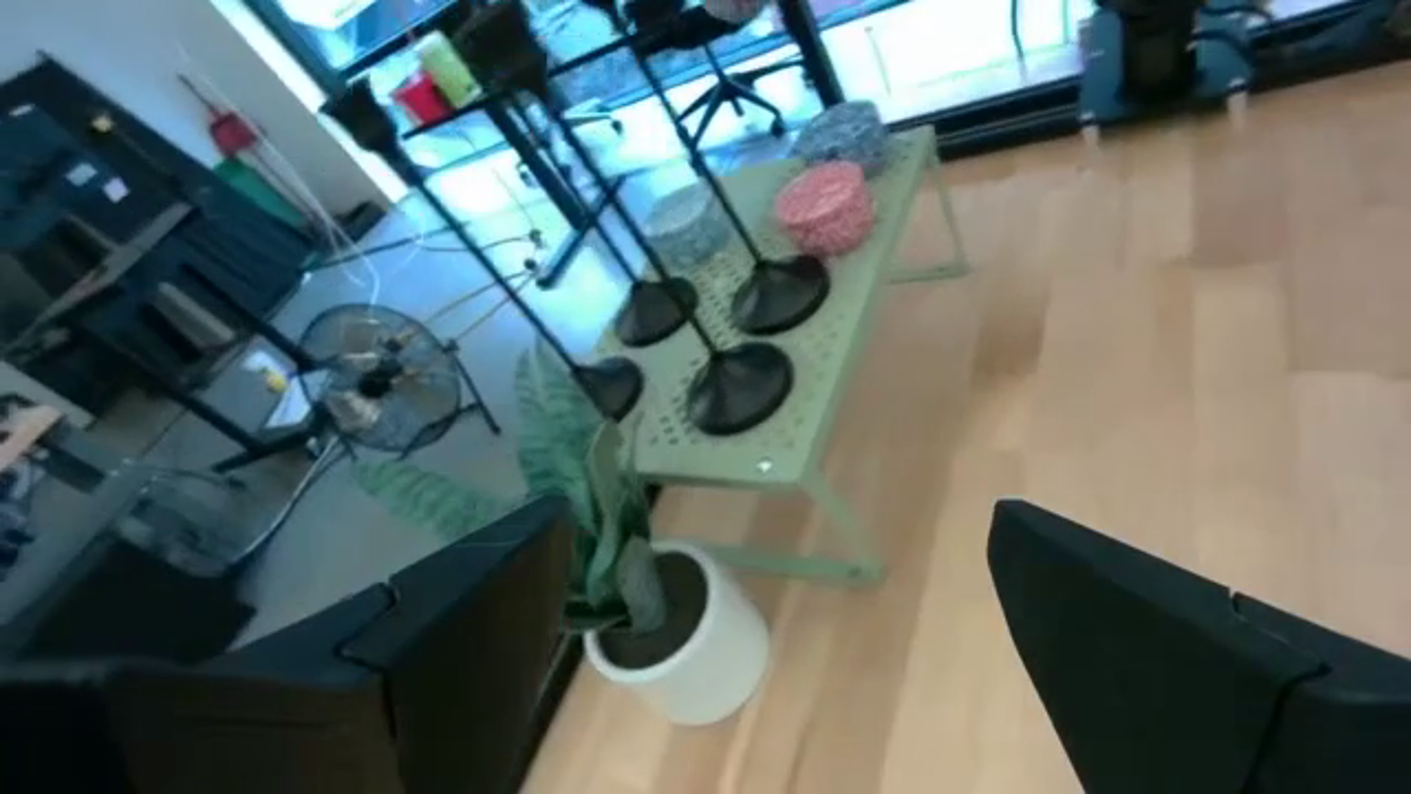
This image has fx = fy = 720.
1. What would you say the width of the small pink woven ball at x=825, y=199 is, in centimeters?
5.8cm or so.
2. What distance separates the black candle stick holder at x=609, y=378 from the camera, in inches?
Somewhere near 19.0in.
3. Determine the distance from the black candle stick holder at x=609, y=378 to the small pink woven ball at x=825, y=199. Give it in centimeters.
I get 18.3cm.
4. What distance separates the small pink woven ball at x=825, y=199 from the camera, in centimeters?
Around 45.4cm.
